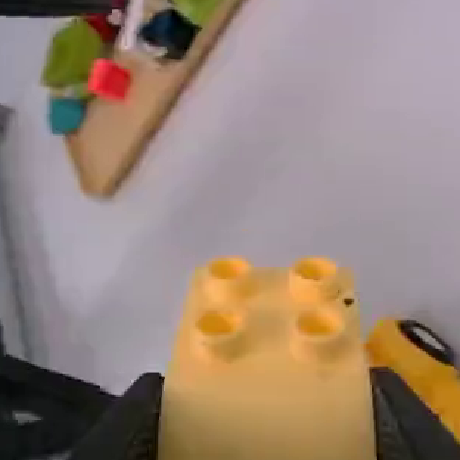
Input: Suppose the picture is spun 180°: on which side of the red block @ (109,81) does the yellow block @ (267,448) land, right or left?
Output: Left
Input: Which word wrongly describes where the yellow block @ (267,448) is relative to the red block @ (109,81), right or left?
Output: Left
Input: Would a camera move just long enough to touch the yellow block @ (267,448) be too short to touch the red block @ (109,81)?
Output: Yes
